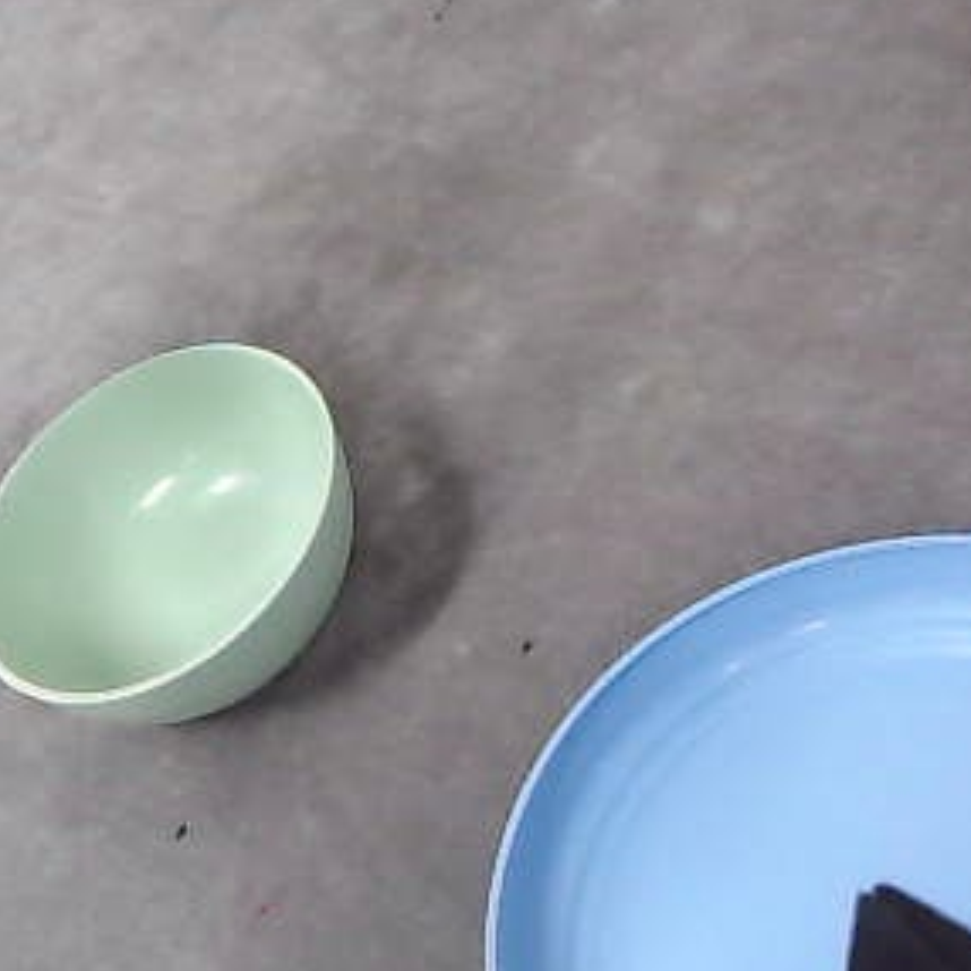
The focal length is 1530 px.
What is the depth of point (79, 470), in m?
0.562
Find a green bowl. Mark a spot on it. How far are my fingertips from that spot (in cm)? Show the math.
Where the fingertips would meet: at (300, 940), depth ≈ 12.3 cm
Green bowl: at (161, 551), depth ≈ 55.6 cm
Ahead = object depth - fingertip depth = 55.6 - 12.3 = 43.3 cm
Right of the fingertips ≈ -4.7 cm
Down from the fingertips ≈ -3.7 cm
Distance = sqrt(ahead^2 + right^2 + down^2) = sqrt(43.3^2 + (-4.7)^2 + (-3.7)^2) = 43.7 cm
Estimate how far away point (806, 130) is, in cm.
51.8
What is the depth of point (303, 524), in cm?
52.0
